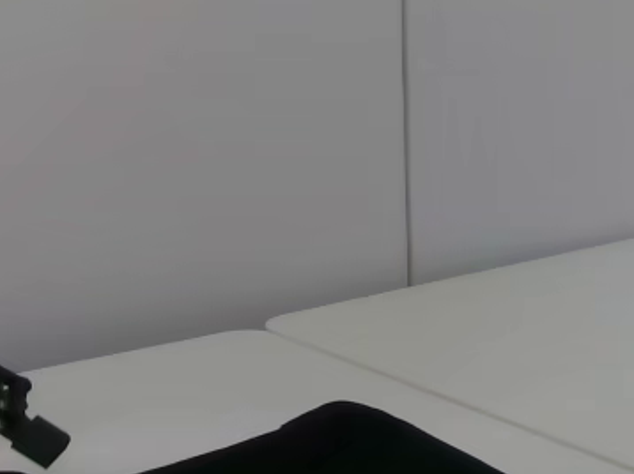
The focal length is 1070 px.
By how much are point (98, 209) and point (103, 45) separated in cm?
12.5

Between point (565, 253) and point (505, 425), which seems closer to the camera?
point (505, 425)

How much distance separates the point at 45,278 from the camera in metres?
0.83

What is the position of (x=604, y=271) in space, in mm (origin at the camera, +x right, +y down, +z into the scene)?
(269, 32, 1002)

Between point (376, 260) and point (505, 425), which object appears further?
point (376, 260)

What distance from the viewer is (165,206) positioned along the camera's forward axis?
868 mm

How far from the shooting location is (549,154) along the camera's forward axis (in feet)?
3.44

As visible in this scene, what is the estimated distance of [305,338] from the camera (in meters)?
0.83

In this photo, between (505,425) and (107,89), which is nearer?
(505,425)

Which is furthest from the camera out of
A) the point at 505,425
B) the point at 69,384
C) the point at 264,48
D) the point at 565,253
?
the point at 565,253

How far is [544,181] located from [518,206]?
1.50 inches

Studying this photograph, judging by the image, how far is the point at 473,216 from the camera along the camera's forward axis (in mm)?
1020

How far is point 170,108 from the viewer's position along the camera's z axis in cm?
85.7

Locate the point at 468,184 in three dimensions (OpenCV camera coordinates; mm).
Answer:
(142, -49, 1010)

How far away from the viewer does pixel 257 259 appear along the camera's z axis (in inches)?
36.06

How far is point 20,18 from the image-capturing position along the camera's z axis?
2.604 ft

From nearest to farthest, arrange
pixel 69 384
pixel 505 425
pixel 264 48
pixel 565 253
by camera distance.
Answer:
pixel 505 425 → pixel 69 384 → pixel 264 48 → pixel 565 253

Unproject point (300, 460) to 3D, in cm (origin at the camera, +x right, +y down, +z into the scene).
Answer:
(-0.9, 12.0, 56.6)

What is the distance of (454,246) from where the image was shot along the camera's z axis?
101.5cm

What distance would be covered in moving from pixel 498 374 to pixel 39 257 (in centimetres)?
36.0

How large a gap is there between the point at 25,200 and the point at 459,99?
402mm

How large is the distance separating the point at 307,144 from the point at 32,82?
0.771 feet

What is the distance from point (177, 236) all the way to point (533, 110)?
375 mm
